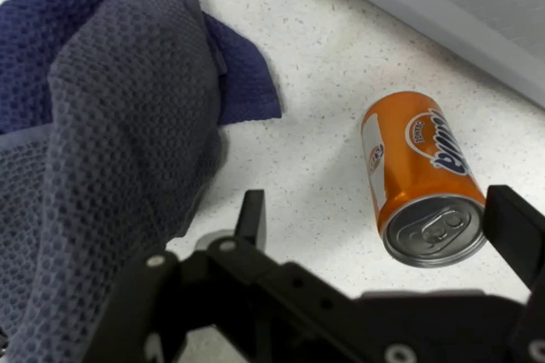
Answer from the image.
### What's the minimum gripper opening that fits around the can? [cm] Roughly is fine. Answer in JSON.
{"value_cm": 5}

